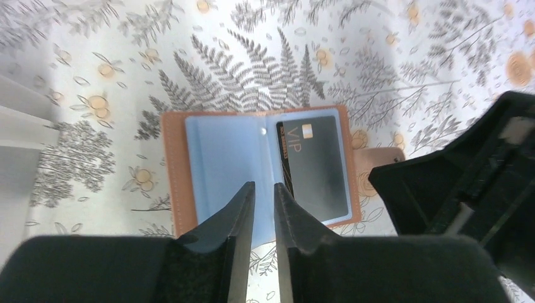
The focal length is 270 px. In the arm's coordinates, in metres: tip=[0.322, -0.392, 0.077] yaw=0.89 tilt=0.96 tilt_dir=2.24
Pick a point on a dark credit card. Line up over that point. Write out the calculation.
Dark credit card: pixel (309, 145)
Where the gripper would land: (240, 182)
Error right in the image ≈ 0.054 m
Error up in the image ≈ 0.030 m
Image right, in the arm's axes = (cos(yaw), sin(yaw)) = (cos(0.89), sin(0.89)) = (0.629, 0.777)
Image up, in the arm's axes = (-sin(yaw), cos(yaw)) = (-0.777, 0.629)
Move = error right * image right + error up * image up = 0.054 * (0.629, 0.777) + 0.030 * (-0.777, 0.629) = (0.011, 0.061) m
Target = tip + move = (0.322, -0.392) + (0.011, 0.061) = (0.333, -0.331) m
Distance to move = sqrt(0.011^2 + 0.061^2) = 0.062 m
Lined up already (within 0.02 m)? 0.062 >= 0.02, so no
